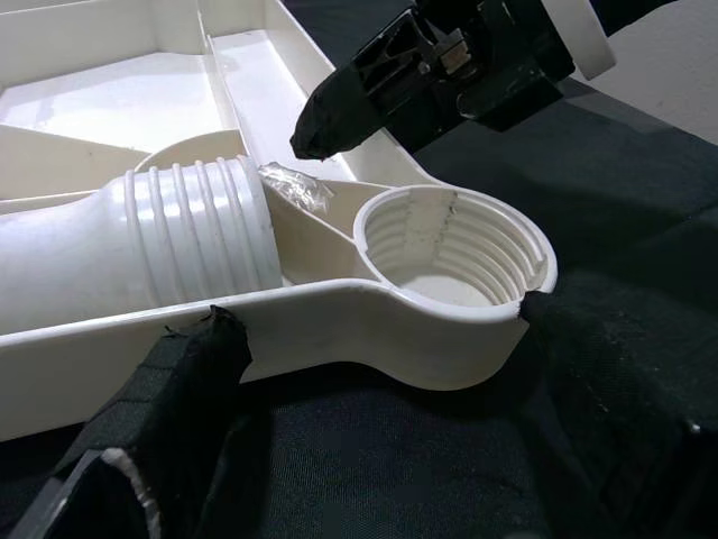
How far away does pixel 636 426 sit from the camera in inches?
2.56

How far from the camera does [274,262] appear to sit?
11.6 cm

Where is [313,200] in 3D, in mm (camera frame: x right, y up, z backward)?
(-14, 21, -140)

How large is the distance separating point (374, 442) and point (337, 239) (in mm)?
54

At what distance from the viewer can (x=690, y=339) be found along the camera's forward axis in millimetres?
154

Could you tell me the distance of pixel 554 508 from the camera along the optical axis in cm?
11.1

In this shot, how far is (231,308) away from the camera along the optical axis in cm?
10.5

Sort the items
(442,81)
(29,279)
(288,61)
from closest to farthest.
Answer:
1. (29,279)
2. (442,81)
3. (288,61)

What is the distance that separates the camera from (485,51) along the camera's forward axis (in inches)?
5.41

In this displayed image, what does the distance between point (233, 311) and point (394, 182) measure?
9.1 cm

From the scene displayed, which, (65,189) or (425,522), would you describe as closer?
(425,522)

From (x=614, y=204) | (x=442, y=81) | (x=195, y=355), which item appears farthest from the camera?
(x=614, y=204)

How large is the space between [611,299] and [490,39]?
0.10 meters

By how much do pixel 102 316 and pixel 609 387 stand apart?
10.4 cm

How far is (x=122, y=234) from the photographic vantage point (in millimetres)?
107

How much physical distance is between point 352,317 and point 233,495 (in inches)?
2.00

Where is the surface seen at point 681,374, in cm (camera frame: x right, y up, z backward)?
(4.6, -1.5, -6.5)

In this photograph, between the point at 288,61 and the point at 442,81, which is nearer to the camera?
the point at 442,81

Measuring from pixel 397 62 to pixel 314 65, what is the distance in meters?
0.11

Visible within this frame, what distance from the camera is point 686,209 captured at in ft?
0.69

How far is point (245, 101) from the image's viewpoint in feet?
0.85

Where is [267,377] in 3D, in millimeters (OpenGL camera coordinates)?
(-26, -31, -130)

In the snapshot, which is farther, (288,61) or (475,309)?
(288,61)
